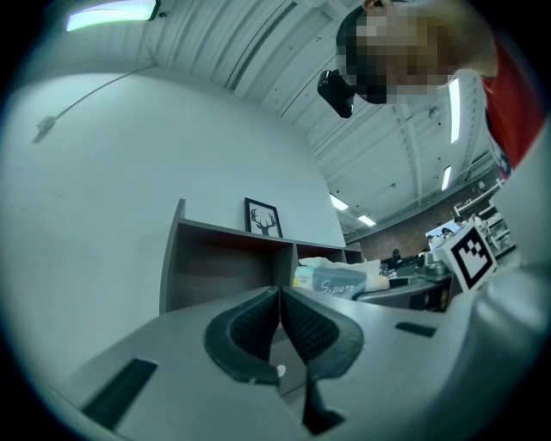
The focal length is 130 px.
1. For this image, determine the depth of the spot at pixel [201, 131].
21.0 inches
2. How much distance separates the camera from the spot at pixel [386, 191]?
104.4 inches
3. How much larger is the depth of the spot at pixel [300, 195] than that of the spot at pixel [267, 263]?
13.1 inches
